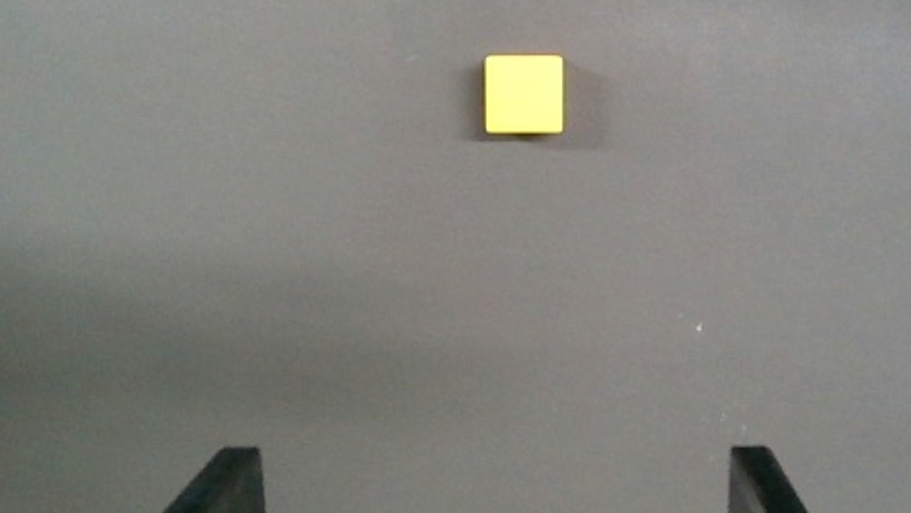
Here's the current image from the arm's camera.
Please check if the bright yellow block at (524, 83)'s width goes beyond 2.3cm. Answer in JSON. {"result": true}
